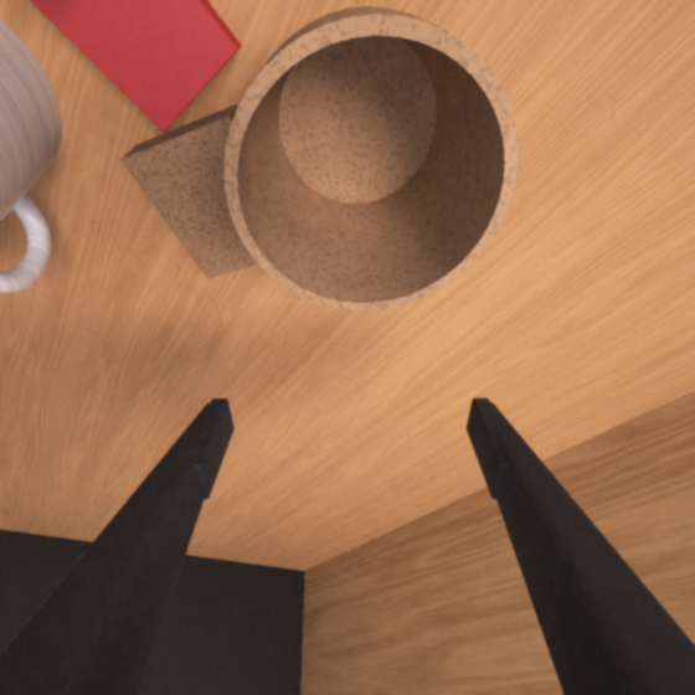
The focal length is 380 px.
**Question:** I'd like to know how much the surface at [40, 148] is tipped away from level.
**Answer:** 84°

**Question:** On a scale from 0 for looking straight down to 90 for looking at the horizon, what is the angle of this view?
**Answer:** 46°

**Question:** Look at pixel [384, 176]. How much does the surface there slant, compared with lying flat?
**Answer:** 0°

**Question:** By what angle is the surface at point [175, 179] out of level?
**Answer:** 0°

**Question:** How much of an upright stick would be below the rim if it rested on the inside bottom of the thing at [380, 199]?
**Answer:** 79 mm

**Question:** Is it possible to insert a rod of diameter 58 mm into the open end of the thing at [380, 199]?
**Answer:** yes

